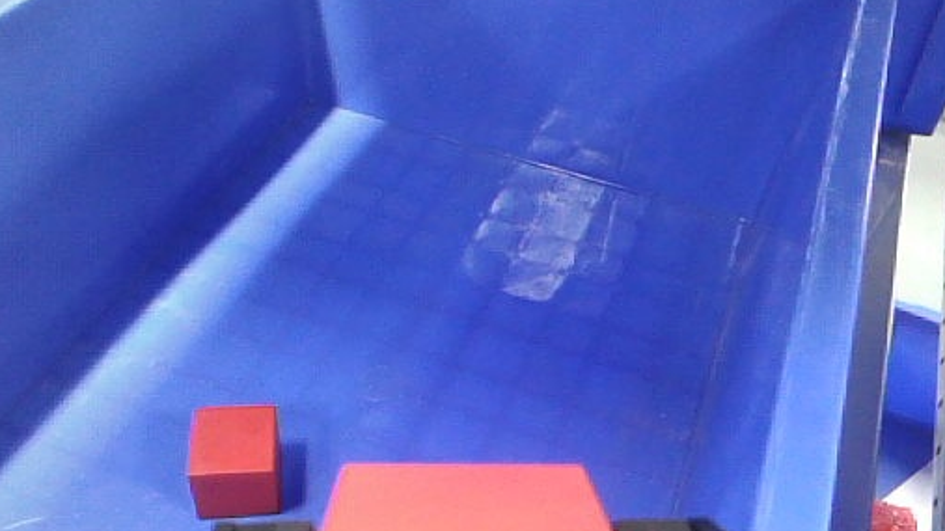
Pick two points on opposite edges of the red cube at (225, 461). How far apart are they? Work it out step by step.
Real size ≈ 3.6 cm
Edge pixels: (188, 463), (278, 460)
Size in pixels = √((278 − 188)² + (463 − 460)²) = 90 px
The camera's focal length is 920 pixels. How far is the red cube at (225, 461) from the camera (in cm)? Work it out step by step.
Depth = focal length × real size / size in pixels = 920 × 3.6 / 90 = 36.8 cm
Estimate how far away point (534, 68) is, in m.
0.56
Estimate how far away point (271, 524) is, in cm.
10.7
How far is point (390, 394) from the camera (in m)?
0.46
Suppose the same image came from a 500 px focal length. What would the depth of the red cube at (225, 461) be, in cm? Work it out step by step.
Depth = focal length × real size / size in pixels = 500 × 3.6 / 90 = 20.0 cm
